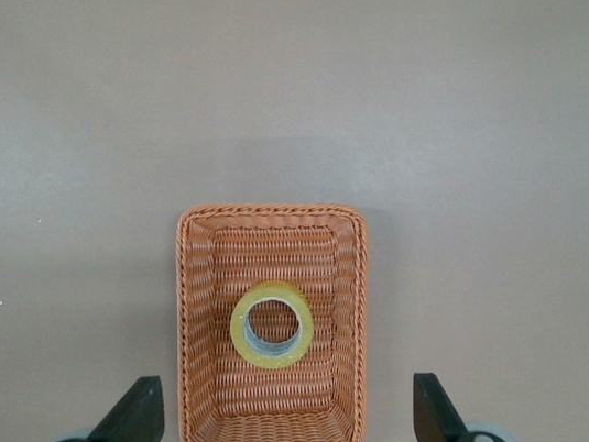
What's the distance to the basket at (192,334) from the camera position? (Unit: centimetres) Just the number.
57.0
Next, the distance between the basket at (192,334) and pixel (211,251). (Unit: centimetres) Just the number.
11.6
how far pixel (84,409) from pixel (304,326)
(Unit: centimetres) Just the number.
35.0
depth from camera for pixel (227,297)
(Unit: centimetres) Just the number.
60.8
